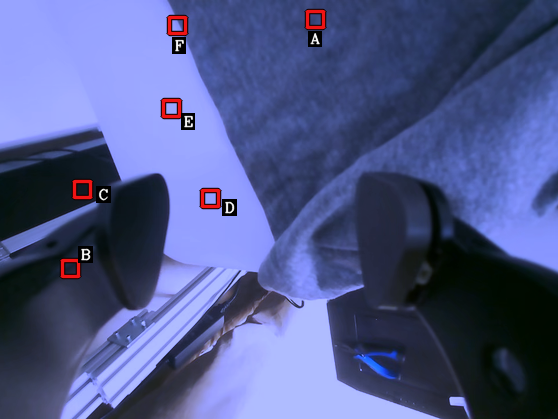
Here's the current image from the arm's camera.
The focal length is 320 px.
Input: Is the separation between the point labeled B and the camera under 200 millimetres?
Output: yes
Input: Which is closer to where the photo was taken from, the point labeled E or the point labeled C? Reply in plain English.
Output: the point labeled E
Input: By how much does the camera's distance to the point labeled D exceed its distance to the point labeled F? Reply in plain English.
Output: I'd say 48 millimetres.
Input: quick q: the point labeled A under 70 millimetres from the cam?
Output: no
